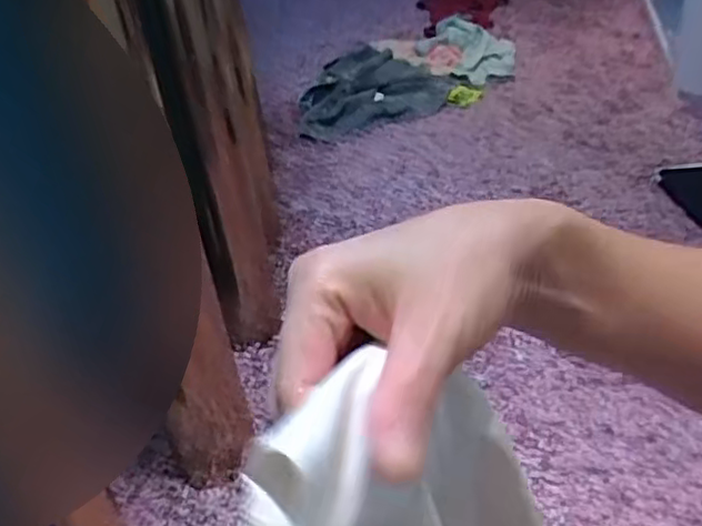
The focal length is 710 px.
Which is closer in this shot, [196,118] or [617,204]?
[196,118]

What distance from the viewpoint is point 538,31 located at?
65.22 inches

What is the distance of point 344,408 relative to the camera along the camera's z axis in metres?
0.220

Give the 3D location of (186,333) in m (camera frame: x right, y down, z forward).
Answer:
(-0.150, 0.064, 0.637)

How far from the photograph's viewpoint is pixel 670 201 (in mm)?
1141

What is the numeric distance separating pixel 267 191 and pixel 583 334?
958 mm

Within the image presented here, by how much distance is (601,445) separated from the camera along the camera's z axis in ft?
2.646

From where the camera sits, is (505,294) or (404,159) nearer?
(505,294)

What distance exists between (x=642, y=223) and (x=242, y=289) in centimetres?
63.7

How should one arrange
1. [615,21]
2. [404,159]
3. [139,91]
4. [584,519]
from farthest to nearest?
[615,21] > [404,159] > [584,519] > [139,91]

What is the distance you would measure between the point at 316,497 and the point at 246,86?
40.66 inches

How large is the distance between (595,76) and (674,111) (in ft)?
0.688

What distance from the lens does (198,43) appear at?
2.647 ft

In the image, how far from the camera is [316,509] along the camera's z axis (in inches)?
7.67

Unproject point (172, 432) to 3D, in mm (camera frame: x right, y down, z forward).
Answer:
(-209, 198, 819)

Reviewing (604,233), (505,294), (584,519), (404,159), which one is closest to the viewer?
(505,294)

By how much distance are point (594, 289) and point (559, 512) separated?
20.81 inches

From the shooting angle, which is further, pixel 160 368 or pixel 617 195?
pixel 617 195

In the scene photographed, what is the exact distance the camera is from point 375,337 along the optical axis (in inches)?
9.80

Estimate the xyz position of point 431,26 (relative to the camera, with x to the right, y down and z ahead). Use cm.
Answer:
(19.4, -57.4, 171.9)

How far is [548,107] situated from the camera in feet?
4.682

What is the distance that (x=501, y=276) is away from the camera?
252 millimetres

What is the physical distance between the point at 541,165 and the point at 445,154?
0.177 metres
